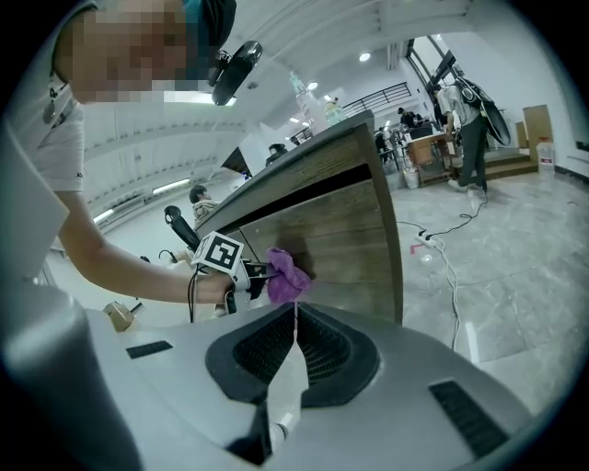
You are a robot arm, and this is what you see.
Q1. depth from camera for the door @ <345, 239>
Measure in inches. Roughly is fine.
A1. 10

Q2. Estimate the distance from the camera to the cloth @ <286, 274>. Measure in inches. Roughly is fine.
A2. 12

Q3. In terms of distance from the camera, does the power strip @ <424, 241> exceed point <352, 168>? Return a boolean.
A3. True

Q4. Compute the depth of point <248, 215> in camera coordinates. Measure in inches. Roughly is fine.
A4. 14

